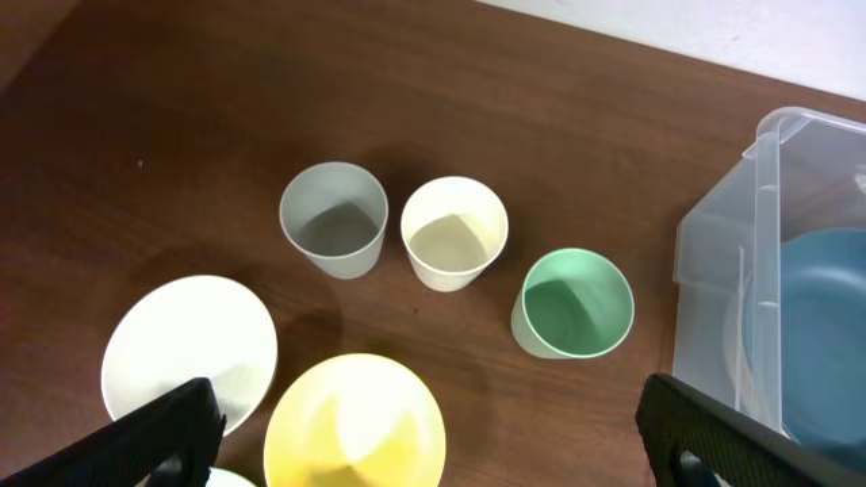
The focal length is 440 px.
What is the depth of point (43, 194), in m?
0.40
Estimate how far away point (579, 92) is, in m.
0.48
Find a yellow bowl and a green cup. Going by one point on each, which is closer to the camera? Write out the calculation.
Yellow bowl: at (356, 428), depth ~ 33.4 cm
Green cup: at (573, 315), depth ~ 37.2 cm
Compare the depths: 33.4 < 37.2
Answer: yellow bowl
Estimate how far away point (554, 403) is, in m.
0.35
